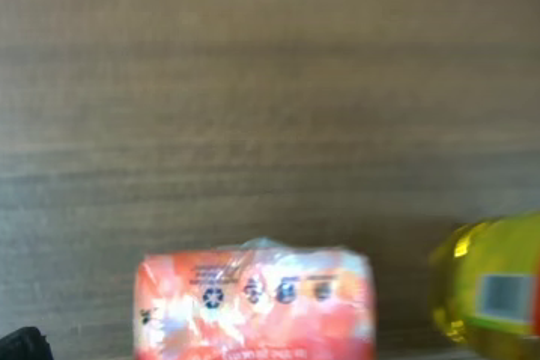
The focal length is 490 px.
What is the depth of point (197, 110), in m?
0.227
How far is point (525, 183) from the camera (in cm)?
25.0
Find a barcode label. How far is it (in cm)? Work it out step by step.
Location: (506, 288)
Endpoints: (504, 274), (504, 320)
Apparent size = 320 − 274 = 46 px
True size ≈ 1.6 cm
Depth = focal length × true size ÷ apparent size = 490 × 1.6 ÷ 46 = 17.0 cm
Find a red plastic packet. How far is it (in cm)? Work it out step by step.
Location: (254, 315)
Endpoints: (136, 347), (373, 347)
Apparent size = 373 − 136 = 237 px
True size ≈ 5.2 cm
Depth = focal length × true size ÷ apparent size = 490 × 5.2 ÷ 237 = 10.8 cm
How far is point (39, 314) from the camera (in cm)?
20.0
